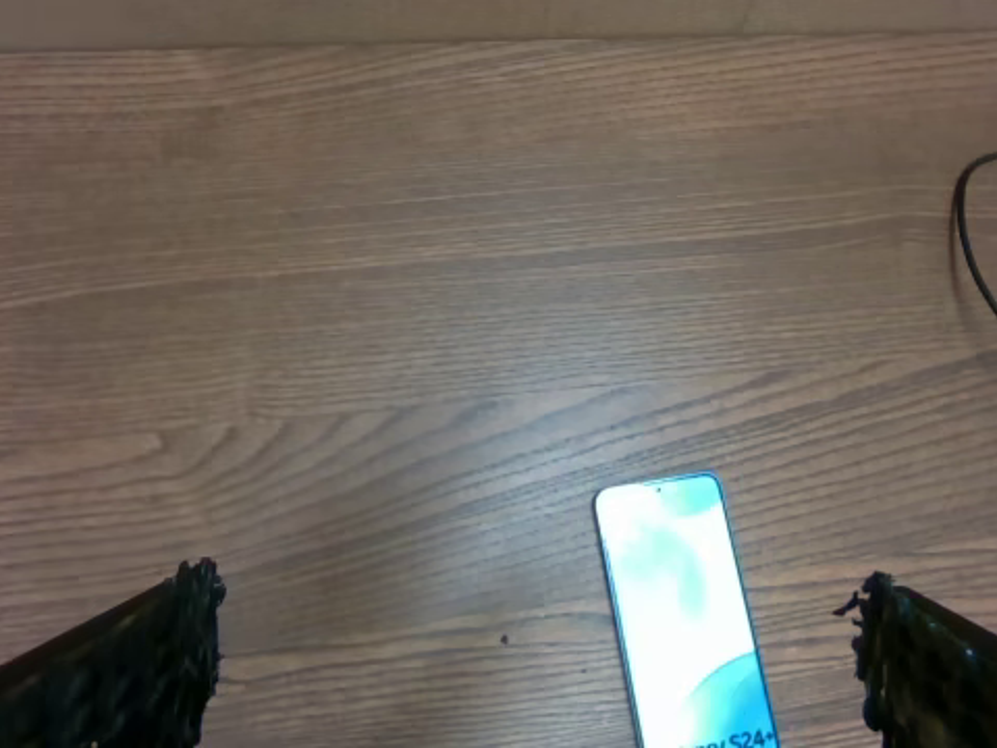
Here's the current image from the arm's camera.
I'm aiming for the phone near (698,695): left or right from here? Right.
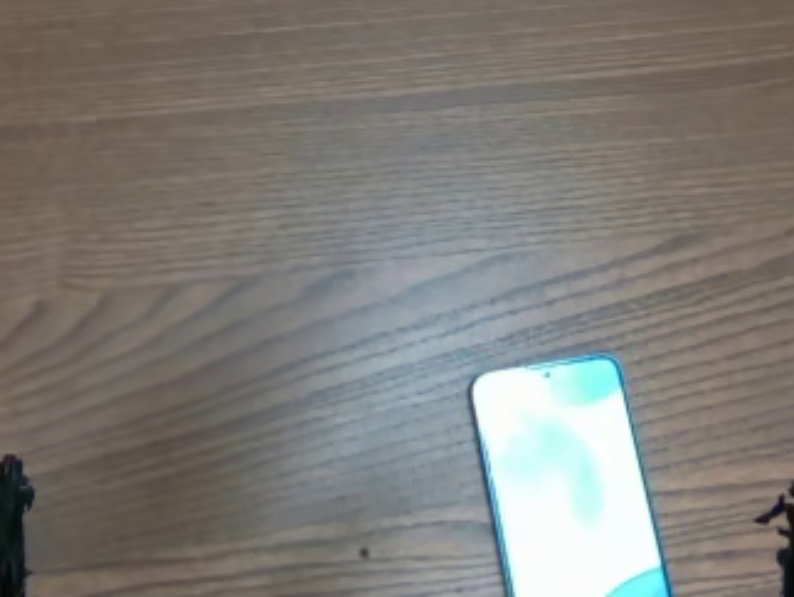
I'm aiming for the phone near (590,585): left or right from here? Right.
